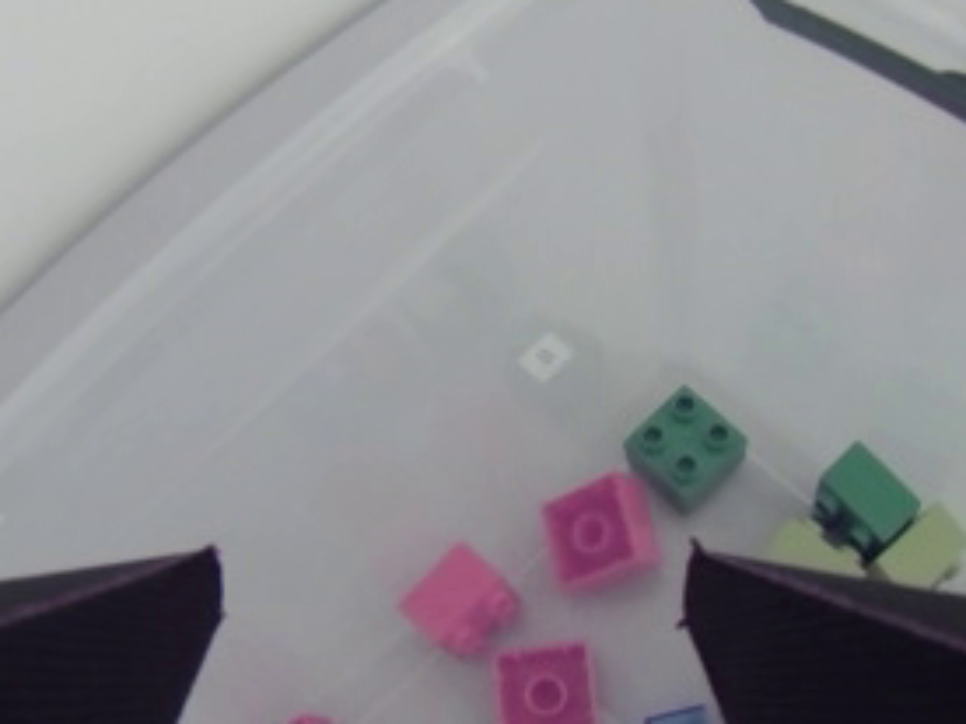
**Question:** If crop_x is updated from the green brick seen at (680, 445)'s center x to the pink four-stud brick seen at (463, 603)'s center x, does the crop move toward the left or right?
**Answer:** left

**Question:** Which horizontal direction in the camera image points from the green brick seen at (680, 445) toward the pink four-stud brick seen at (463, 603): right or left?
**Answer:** left

